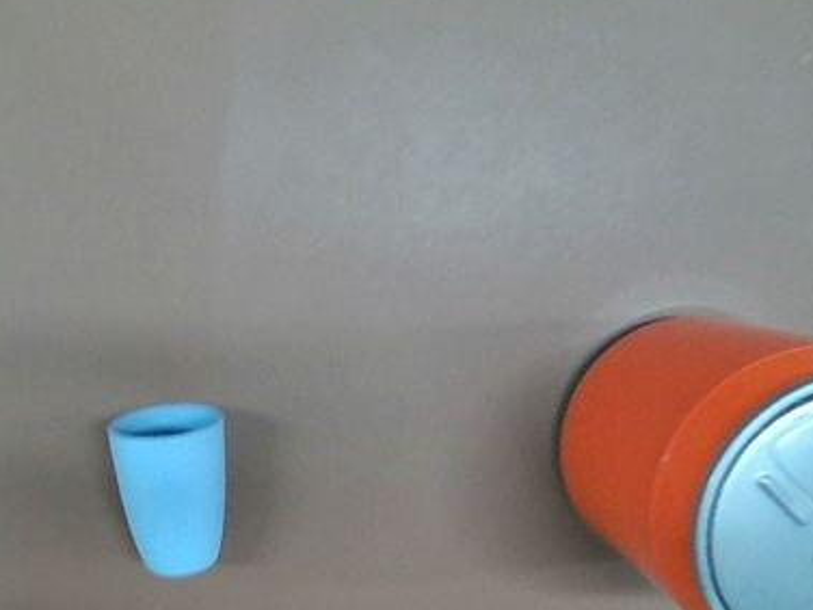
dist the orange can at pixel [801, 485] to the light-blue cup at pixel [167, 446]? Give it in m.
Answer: 0.370
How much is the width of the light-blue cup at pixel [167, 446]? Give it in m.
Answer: 0.073
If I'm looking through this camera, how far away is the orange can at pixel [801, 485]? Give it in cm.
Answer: 43.0
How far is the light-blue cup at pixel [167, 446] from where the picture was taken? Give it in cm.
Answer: 55.2
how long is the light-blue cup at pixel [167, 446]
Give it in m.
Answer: 0.123
